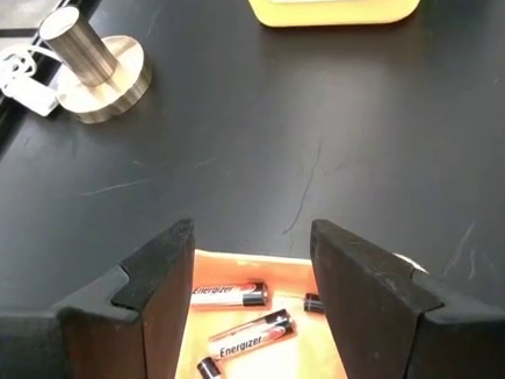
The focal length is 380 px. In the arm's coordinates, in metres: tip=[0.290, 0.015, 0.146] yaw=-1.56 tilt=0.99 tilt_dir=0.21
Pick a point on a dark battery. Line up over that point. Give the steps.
Dark battery: pixel (310, 307)
Spot straight below the gripper: (309, 342)
Error right in the picture: about 0.003 m
Error up in the picture: about 0.019 m
Picture right, in the arm's axes = (cos(yaw), sin(yaw)) = (cos(-1.56), sin(-1.56)) = (0.011, -1.000)
Picture up, in the arm's axes = (-sin(yaw), cos(yaw)) = (1.000, 0.011)
Move = error right * picture right + error up * picture up = 0.003 * (0.011, -1.000) + 0.019 * (1.000, 0.011) = (0.019, -0.003) m
Goal = tip + move = (0.290, 0.015) + (0.019, -0.003) = (0.309, 0.012) m
Distance to move = sqrt(0.019^2 + (-0.003)^2) = 0.019 m
Lined up already (within 0.02 m)? 0.019 < 0.02, so yes
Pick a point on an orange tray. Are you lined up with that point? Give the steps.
Orange tray: pixel (300, 357)
Spot straight below the gripper: (309, 342)
Error right in the picture: about -0.007 m
Error up in the picture: about -0.008 m
Picture right, in the arm's axes = (cos(yaw), sin(yaw)) = (cos(-1.56), sin(-1.56)) = (0.011, -1.000)
Picture up, in the arm's axes = (-sin(yaw), cos(yaw)) = (1.000, 0.011)
Move = error right * picture right + error up * picture up = -0.007 * (0.011, -1.000) + (-0.008) * (1.000, 0.011) = (-0.008, 0.007) m
Goal = tip + move = (0.290, 0.015) + (-0.008, 0.007) = (0.282, 0.022) m
Distance to move = sqrt((-0.008)^2 + 0.007^2) = 0.011 m
Lined up (within 0.02 m)? 0.011 < 0.02, so yes
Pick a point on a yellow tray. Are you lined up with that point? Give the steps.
Yellow tray: pixel (382, 8)
Spot straight below the gripper: (309, 342)
Error right in the picture: about 0.105 m
Error up in the picture: about 0.269 m
Picture right, in the arm's axes = (cos(yaw), sin(yaw)) = (cos(-1.56), sin(-1.56)) = (0.011, -1.000)
Picture up, in the arm's axes = (-sin(yaw), cos(yaw)) = (1.000, 0.011)
Move = error right * picture right + error up * picture up = 0.105 * (0.011, -1.000) + 0.269 * (1.000, 0.011) = (0.270, -0.102) m
Goal = tip + move = (0.290, 0.015) + (0.270, -0.102) = (0.560, -0.087) m
Distance to move = sqrt(0.270^2 + (-0.102)^2) = 0.289 m
Lined up (within 0.02 m)? 0.289 >= 0.02, so no
